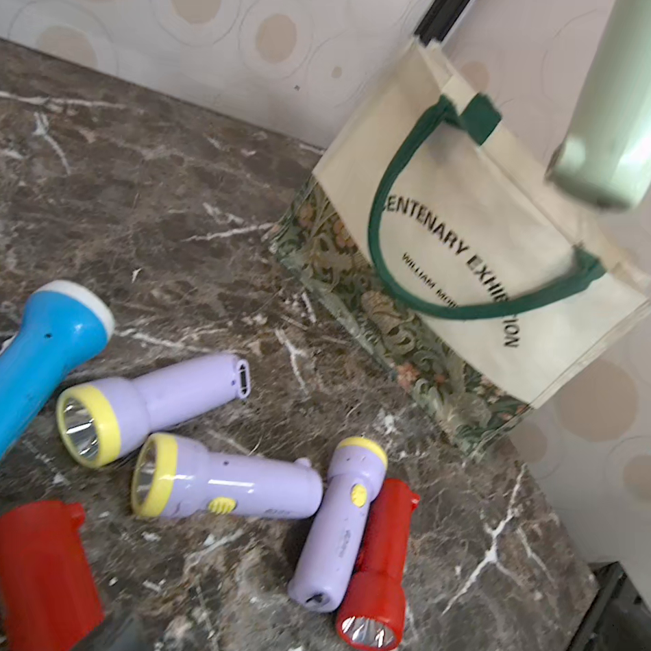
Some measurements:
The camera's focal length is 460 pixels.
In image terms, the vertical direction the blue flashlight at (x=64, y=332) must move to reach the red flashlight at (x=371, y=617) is down.
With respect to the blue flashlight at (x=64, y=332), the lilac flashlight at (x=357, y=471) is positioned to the right in the frame.
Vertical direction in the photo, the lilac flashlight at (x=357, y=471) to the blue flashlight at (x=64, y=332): up.
